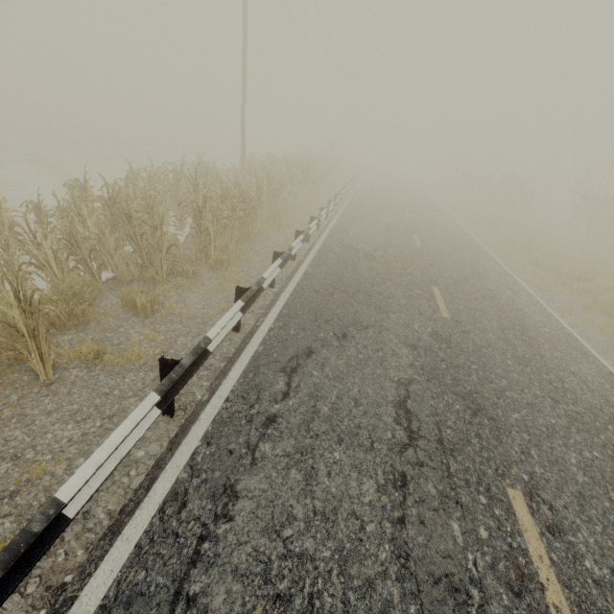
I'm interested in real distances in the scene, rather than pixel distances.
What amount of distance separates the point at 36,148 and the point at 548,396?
27.3m

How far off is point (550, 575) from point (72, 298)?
6763 mm

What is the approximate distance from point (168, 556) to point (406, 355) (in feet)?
14.1

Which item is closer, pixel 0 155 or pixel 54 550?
pixel 54 550

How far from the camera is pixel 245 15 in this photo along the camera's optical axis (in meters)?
15.3

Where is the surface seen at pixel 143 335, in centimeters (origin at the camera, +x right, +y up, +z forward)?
(-267, -46, 501)

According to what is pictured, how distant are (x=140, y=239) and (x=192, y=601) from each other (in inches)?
263

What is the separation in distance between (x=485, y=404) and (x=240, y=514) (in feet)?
12.6

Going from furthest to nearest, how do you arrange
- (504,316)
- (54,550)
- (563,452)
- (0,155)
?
(0,155), (504,316), (563,452), (54,550)

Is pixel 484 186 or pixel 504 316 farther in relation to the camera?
pixel 484 186

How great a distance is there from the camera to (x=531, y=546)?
299 cm

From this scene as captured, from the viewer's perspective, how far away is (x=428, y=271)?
9.61 metres

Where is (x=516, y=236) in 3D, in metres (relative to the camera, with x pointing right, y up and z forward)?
(12.21, 4.11, 17.88)

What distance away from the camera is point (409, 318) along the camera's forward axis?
6.70 meters

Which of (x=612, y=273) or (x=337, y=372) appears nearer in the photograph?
(x=337, y=372)

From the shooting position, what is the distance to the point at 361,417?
159 inches

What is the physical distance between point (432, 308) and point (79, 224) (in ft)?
26.4

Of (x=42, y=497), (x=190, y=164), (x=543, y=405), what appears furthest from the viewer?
(x=190, y=164)

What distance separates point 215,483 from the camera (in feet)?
9.99

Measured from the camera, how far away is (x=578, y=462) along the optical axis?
13.3 feet

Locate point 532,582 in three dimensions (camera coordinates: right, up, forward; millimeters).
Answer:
(2004, -2446, 2723)

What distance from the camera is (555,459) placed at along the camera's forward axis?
4.02 metres
